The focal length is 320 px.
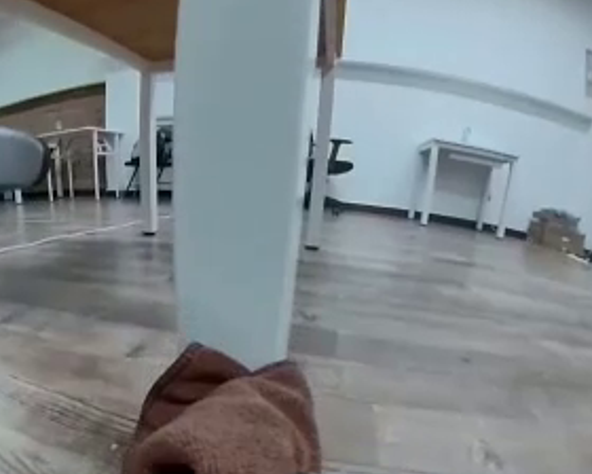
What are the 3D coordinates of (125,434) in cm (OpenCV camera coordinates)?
(-16.6, 18.8, 24.3)

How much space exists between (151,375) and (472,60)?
3.715 m

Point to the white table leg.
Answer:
(250,87)

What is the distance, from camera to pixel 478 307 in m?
0.746

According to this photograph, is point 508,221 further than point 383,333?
Yes

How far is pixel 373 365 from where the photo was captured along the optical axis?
43.6 cm

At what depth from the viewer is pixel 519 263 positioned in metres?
1.540

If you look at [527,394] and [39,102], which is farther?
[39,102]

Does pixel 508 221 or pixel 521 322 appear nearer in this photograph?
pixel 521 322

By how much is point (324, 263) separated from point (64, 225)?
1.378m

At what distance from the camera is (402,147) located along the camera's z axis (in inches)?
124.98

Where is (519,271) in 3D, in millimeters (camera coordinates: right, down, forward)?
(997, 112, 1298)

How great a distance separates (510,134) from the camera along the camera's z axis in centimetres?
300.7

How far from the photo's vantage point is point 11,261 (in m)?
0.783

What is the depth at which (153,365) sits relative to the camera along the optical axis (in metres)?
0.370

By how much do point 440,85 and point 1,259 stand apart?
3593 mm

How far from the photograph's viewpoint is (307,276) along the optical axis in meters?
0.850

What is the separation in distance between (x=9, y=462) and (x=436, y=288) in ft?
3.143
